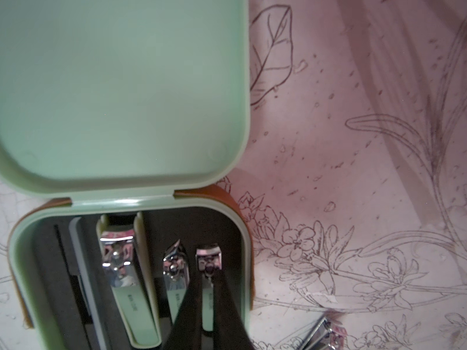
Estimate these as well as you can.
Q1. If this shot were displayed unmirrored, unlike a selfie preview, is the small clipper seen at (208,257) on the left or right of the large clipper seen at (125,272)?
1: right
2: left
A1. 1

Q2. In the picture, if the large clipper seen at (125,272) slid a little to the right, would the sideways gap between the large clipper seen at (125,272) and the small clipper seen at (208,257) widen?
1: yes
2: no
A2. 2

